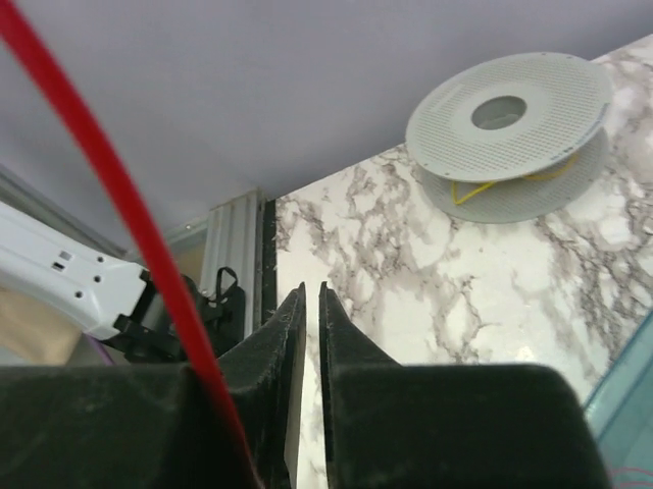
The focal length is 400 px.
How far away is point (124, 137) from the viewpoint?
55.7cm

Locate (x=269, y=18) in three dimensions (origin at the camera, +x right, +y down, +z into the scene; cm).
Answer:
(-7.0, -26.7, 46.5)

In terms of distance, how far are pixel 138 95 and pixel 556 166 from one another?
51.0 cm

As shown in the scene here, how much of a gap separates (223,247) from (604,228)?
1.559 ft

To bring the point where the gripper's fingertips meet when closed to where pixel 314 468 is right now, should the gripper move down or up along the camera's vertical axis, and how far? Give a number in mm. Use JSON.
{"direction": "down", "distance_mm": 176}

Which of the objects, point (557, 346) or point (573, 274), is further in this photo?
point (573, 274)

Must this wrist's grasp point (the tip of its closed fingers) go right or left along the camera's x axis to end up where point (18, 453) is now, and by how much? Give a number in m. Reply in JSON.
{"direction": "left", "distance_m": 0.017}

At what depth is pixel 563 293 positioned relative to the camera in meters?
0.34

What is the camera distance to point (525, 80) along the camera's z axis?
1.407ft

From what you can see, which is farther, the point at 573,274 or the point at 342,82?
the point at 342,82

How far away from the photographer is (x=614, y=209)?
0.37 metres

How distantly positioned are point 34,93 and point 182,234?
0.27m

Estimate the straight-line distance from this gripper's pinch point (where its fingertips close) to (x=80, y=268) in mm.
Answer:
267

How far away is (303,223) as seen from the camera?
554 mm

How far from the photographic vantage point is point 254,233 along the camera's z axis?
591 mm

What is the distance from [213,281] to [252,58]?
299mm

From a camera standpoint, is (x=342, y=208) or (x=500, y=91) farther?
(x=342, y=208)

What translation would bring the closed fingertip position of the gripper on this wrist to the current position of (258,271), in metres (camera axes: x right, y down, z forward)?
(-0.090, 0.014, 0.398)

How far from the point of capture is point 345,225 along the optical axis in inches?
20.29

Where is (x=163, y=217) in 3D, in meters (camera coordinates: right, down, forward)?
(-0.281, -0.050, 0.678)

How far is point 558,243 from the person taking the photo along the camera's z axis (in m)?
0.38

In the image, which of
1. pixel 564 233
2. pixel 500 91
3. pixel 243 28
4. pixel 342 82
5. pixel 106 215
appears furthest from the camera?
pixel 106 215

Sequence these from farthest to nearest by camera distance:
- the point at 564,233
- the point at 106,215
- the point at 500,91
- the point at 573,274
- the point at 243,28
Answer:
the point at 106,215
the point at 243,28
the point at 500,91
the point at 564,233
the point at 573,274

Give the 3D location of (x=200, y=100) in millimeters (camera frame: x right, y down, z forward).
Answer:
(-172, -195, 531)

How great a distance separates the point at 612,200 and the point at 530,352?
0.17 m

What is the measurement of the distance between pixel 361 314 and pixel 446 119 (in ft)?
0.78

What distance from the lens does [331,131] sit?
0.58 meters
